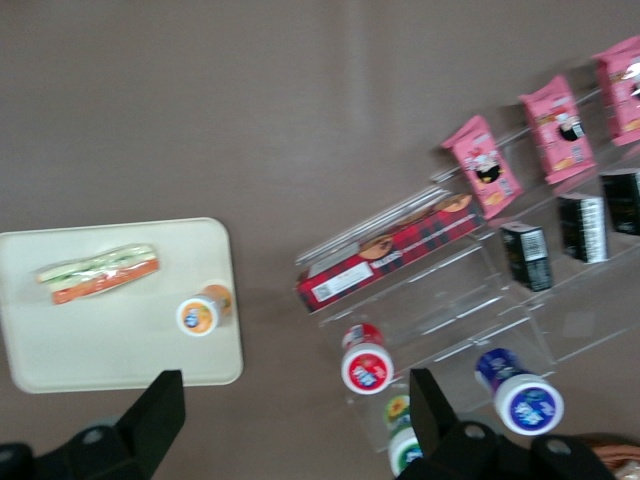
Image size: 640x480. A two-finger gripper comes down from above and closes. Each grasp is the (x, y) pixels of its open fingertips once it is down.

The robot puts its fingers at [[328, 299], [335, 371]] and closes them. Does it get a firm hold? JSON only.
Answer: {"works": false, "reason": "slips"}

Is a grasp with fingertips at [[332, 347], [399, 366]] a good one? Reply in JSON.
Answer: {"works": true}

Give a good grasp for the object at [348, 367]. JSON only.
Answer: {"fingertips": [[333, 364], [399, 355]]}

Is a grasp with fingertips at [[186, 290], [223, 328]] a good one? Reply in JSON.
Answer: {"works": true}

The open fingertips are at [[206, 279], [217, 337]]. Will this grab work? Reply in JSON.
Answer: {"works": true}

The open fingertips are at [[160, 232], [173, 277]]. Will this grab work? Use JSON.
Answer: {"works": false, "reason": "misses"}

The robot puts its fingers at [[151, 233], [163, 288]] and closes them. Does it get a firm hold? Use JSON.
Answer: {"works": false, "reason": "slips"}

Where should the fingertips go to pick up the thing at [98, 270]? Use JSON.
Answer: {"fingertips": [[69, 255], [87, 303]]}

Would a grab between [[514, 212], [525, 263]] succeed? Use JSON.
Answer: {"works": false, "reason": "finger_hits_object"}

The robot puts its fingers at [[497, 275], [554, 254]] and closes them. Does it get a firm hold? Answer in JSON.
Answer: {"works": true}

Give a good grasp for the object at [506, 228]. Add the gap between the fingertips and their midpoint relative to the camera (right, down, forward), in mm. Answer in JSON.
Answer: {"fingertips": [[503, 293], [549, 231]], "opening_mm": 90, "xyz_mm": [238, 26, 453]}

